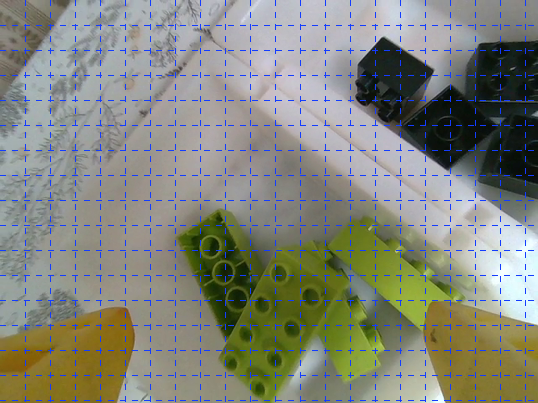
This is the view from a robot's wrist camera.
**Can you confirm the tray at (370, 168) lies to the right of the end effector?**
yes

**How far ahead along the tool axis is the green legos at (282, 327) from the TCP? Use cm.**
3.0 cm

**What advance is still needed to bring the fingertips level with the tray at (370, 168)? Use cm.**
3.8 cm

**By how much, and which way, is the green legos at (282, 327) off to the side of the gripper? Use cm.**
0.2 cm right

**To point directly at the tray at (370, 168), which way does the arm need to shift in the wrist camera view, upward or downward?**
up

